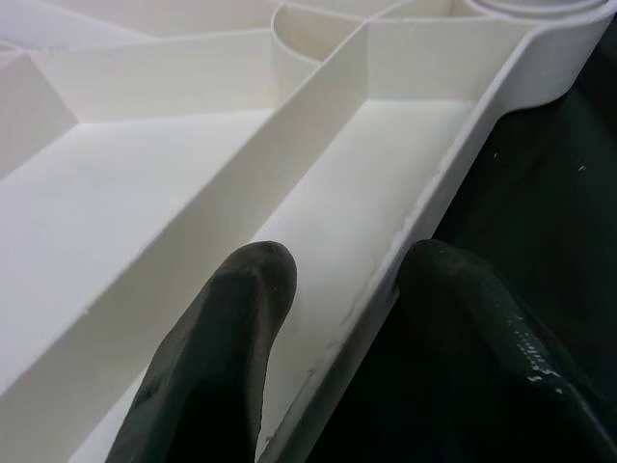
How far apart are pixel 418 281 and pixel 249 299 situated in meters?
0.03

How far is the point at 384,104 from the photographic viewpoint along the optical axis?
0.570 feet

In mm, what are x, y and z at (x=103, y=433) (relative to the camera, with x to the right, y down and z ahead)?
(-57, 55, 105)

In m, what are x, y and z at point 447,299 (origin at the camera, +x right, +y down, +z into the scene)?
(0.024, 0.013, 0.071)

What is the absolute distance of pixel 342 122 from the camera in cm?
17.7

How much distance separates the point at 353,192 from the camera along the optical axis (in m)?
0.15

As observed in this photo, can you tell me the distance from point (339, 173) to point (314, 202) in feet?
0.06

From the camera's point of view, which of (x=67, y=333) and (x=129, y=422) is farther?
(x=67, y=333)

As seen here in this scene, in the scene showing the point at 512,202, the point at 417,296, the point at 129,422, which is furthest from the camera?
the point at 512,202

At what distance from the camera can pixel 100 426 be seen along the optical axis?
106mm

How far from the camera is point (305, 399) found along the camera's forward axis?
7.9cm

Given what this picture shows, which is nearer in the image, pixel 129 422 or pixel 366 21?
pixel 129 422

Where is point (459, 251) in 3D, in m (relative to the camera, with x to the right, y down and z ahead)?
(0.029, 0.004, 0.077)

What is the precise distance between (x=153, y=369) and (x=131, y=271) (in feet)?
0.15

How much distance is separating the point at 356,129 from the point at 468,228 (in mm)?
67

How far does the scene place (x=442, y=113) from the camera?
0.15m

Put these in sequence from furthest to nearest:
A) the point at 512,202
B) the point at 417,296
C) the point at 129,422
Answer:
the point at 512,202 → the point at 417,296 → the point at 129,422

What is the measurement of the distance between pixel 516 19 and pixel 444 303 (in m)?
0.11

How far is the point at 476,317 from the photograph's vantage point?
6.9 centimetres

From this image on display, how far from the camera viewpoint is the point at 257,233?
13.9 cm

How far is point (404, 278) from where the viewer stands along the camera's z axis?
0.08 m

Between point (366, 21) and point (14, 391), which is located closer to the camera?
point (14, 391)

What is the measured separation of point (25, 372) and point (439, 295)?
0.09m
